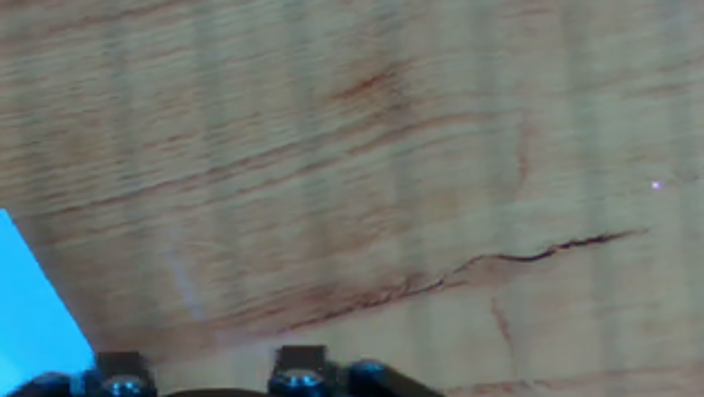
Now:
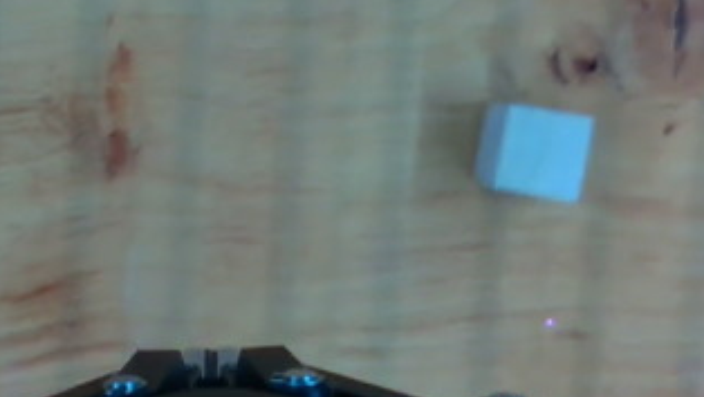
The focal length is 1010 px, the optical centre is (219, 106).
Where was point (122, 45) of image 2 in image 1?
out of view
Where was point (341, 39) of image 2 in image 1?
out of view
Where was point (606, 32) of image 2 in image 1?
out of view
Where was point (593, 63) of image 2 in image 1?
out of view
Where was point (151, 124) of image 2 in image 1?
out of view
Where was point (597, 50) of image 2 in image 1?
out of view
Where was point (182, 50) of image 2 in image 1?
out of view
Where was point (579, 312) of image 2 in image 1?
out of view
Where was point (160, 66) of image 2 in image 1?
out of view
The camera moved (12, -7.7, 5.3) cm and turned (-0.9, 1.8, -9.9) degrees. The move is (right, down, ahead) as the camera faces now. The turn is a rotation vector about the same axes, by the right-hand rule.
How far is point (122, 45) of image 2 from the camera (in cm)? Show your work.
In image 1: out of view, so can't triangulate
Depth by eye ≈ 38.7 cm
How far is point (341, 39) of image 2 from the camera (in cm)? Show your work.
In image 1: out of view, so can't triangulate
Depth by eye ≈ 38.9 cm
